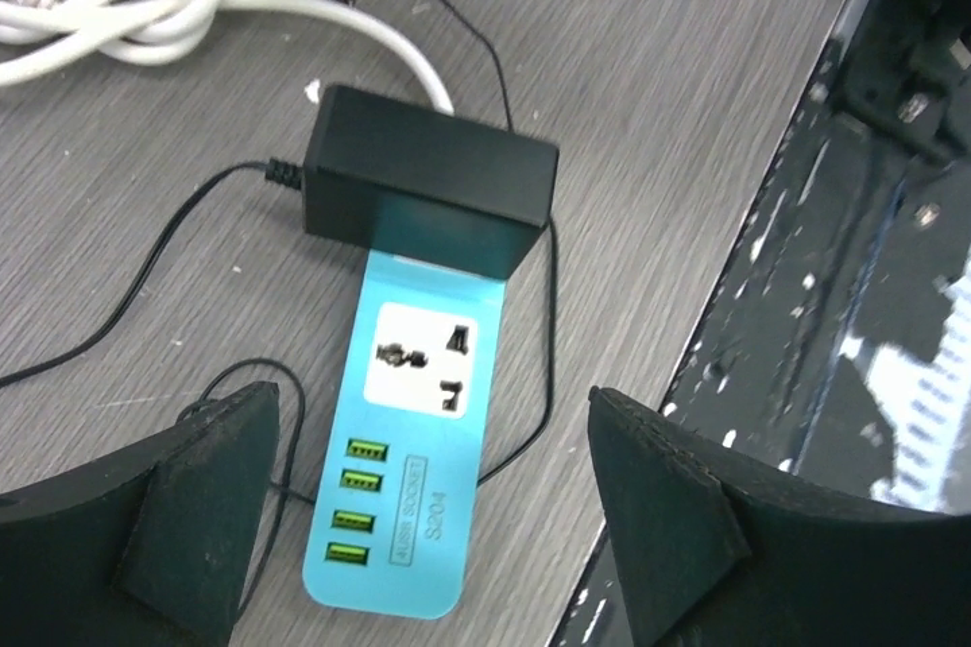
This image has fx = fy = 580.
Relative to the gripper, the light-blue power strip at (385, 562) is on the left.
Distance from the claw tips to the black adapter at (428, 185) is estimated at 6 cm.
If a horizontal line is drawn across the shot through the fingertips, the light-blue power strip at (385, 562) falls below it.
